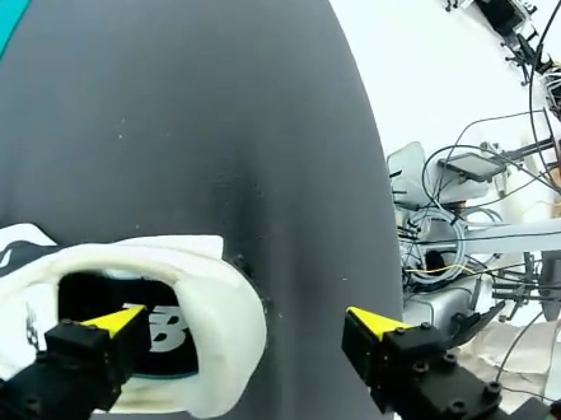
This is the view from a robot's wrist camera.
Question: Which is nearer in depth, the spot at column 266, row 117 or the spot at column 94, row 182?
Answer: The spot at column 94, row 182

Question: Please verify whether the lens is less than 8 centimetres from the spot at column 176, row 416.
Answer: No

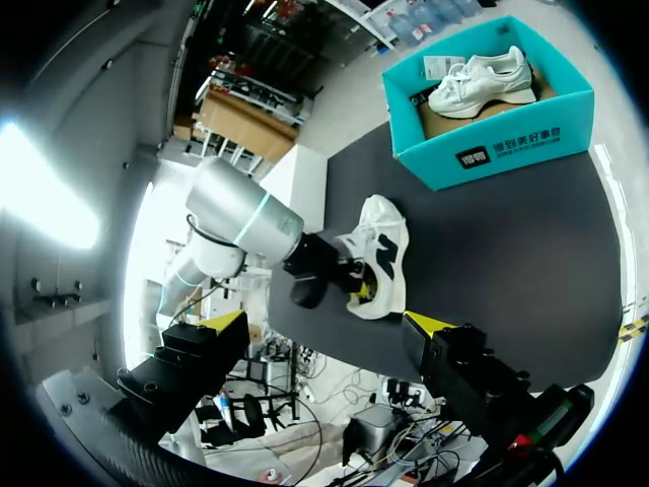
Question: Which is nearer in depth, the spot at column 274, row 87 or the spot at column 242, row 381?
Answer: The spot at column 242, row 381

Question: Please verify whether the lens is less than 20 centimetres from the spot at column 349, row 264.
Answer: No

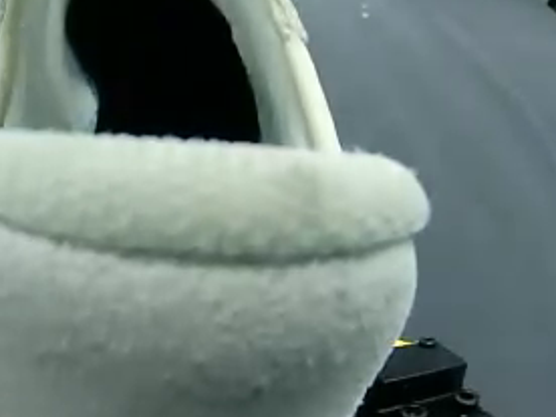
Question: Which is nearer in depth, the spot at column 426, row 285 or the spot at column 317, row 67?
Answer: The spot at column 426, row 285

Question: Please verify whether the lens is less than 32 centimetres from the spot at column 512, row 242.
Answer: Yes

